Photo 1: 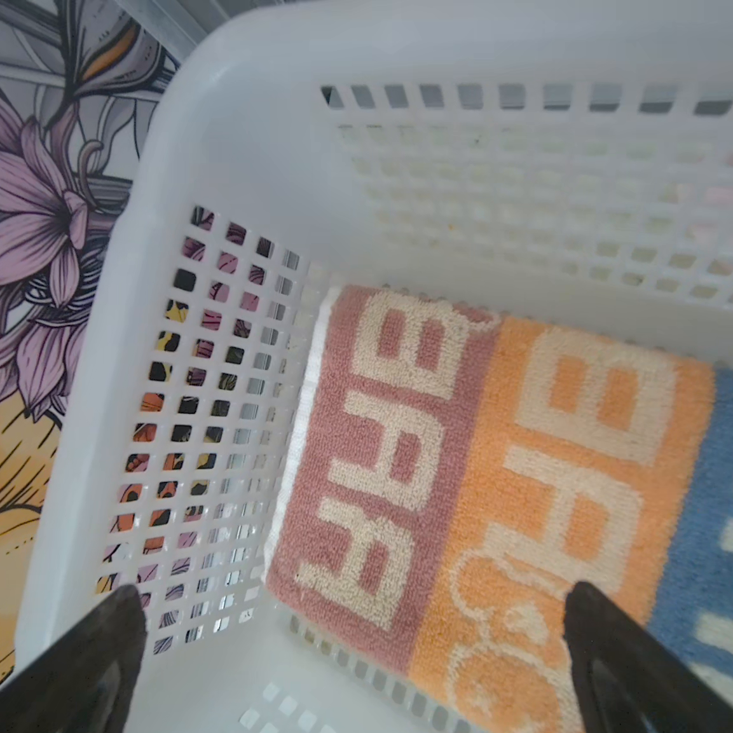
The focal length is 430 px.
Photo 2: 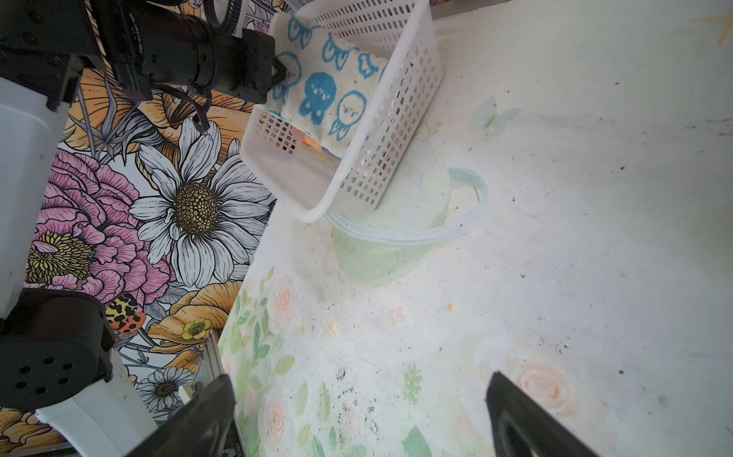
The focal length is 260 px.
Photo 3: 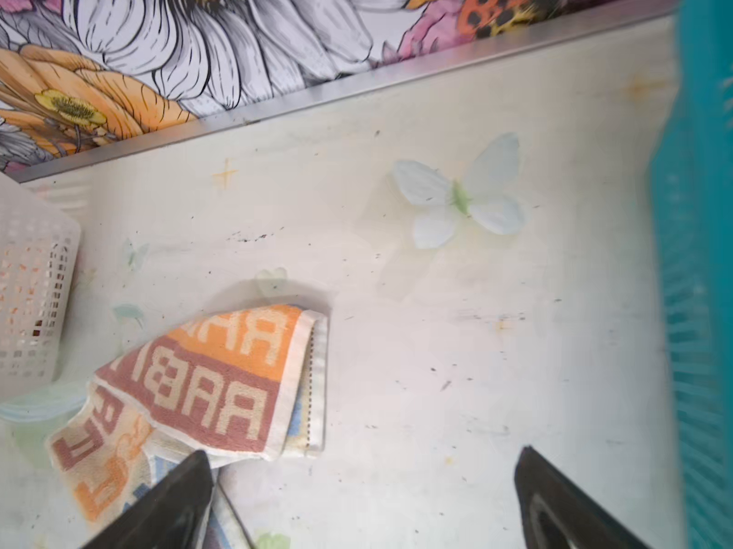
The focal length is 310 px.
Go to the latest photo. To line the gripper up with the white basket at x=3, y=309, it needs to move 352 mm to the left.
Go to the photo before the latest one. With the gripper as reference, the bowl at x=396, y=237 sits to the right.
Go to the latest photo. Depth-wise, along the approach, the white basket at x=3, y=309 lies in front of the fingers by 207 mm.
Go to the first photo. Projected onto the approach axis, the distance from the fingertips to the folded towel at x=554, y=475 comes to 46 mm.
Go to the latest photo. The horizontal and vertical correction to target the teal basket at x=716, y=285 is 137 mm to the right and 36 mm up.
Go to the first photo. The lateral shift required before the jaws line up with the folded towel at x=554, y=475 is 64 mm to the right.
